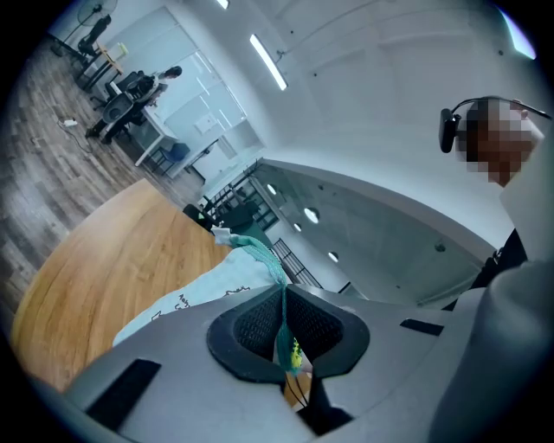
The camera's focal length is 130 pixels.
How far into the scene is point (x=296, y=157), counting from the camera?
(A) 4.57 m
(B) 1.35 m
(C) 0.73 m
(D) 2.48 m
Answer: D
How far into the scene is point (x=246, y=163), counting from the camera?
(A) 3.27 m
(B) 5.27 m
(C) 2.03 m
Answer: A
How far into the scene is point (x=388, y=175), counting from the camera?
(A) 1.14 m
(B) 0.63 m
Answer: A
